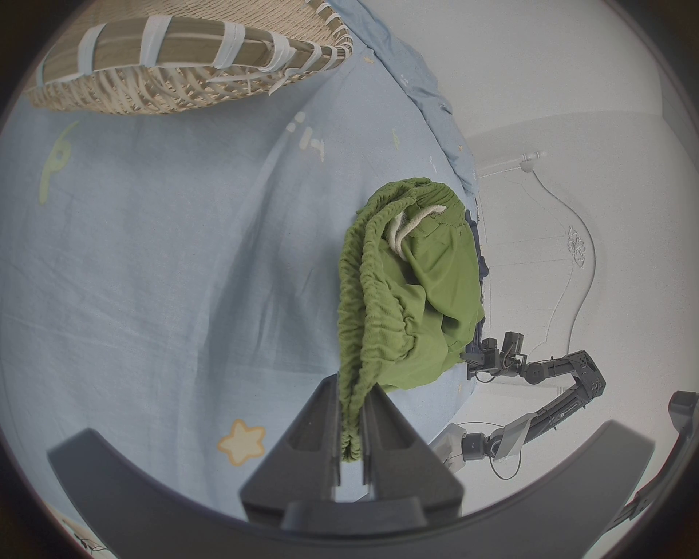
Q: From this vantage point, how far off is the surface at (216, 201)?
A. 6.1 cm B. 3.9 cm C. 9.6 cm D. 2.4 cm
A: C. 9.6 cm
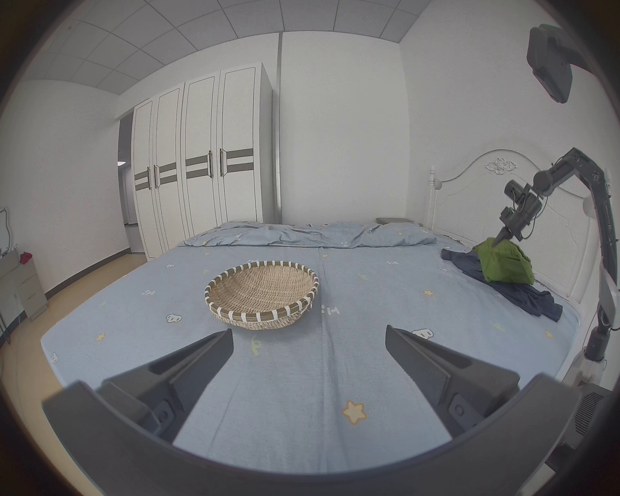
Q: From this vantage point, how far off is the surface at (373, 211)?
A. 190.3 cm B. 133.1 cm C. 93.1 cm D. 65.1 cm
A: A. 190.3 cm
